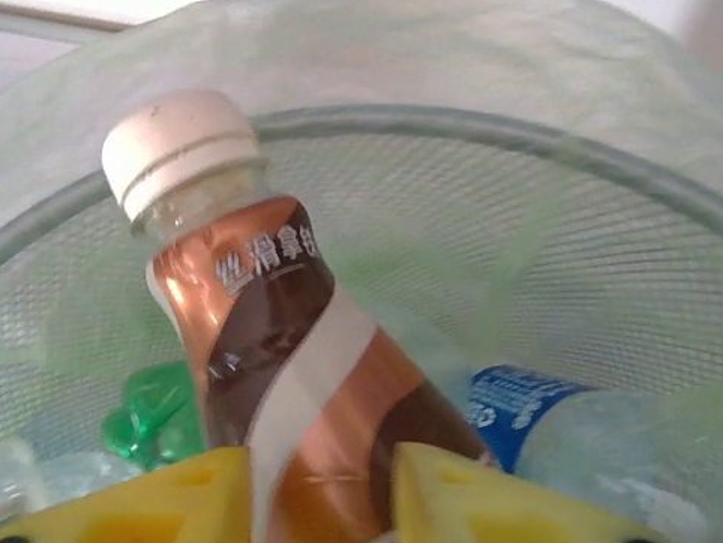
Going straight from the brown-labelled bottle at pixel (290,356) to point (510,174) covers 7.9 cm.
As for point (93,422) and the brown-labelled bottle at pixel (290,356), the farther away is point (93,422).
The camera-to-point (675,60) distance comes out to 12.9 cm.
